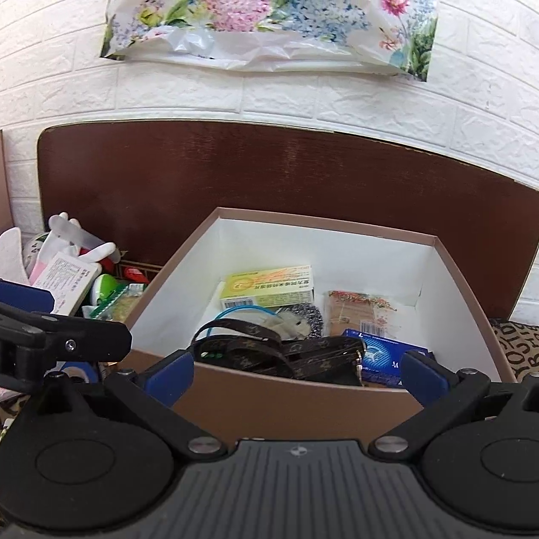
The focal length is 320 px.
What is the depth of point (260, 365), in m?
0.247
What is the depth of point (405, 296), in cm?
45.0
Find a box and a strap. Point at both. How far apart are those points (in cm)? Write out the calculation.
Box: pixel (285, 285), depth ≈ 40.4 cm
Strap: pixel (250, 329), depth ≈ 27.1 cm
Offset across the image ≈ 4.3 cm
Depth offset = 40.4 - 27.1 = 13.3 cm
Distance = √(offset across the image² + depth offset²) = √(4.3² + 13.3²) = 14.0 cm
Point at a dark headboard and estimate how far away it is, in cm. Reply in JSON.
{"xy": [139, 183], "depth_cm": 41.0}
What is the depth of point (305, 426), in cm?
20.9
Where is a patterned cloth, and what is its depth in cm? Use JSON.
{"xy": [531, 348], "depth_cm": 39.9}
